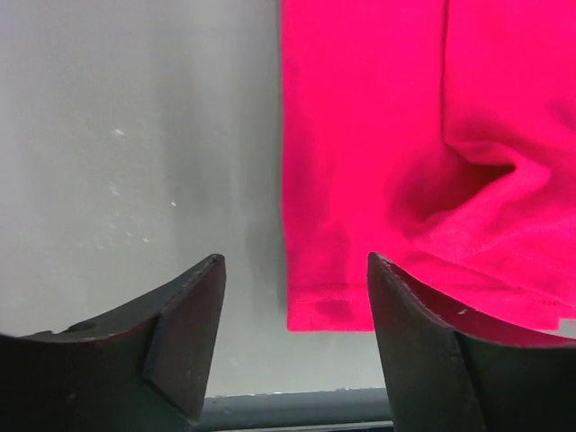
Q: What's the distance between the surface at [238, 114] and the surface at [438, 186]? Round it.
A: 0.10 m
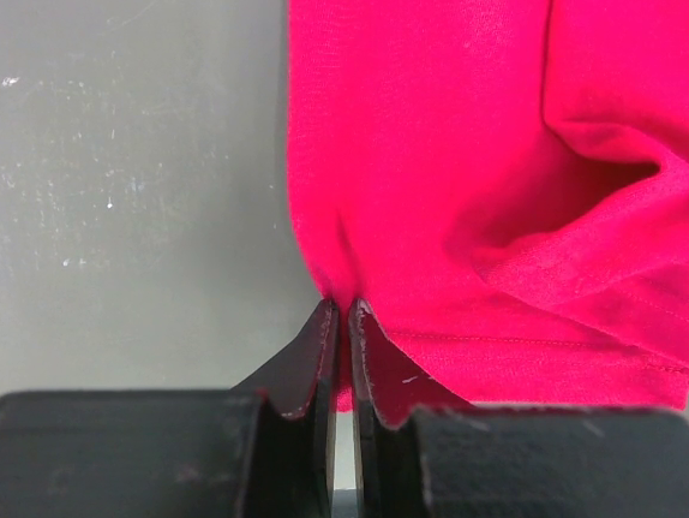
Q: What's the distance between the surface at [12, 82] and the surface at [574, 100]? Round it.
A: 0.15 m
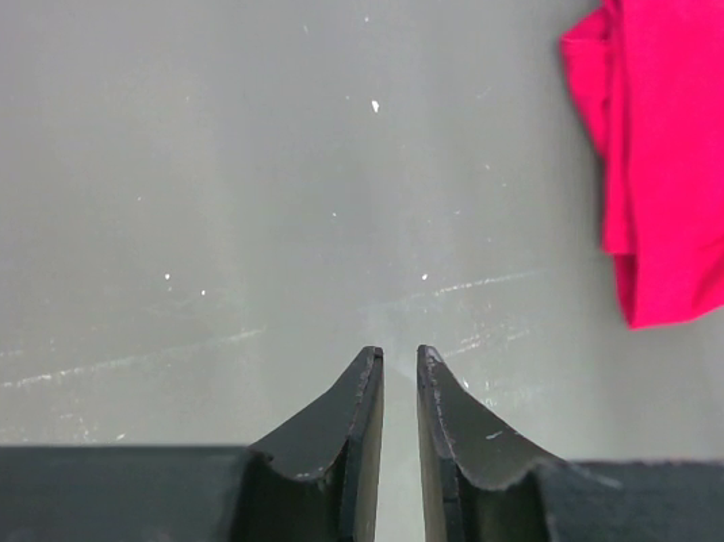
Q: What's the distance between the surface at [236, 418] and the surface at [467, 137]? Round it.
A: 0.22 m
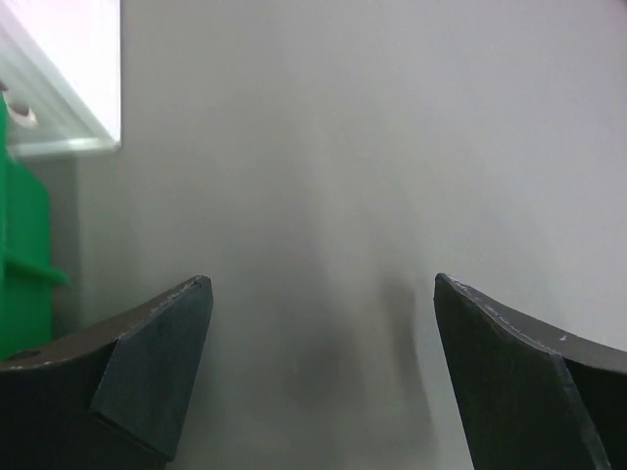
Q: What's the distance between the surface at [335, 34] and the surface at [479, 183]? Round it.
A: 0.11 m
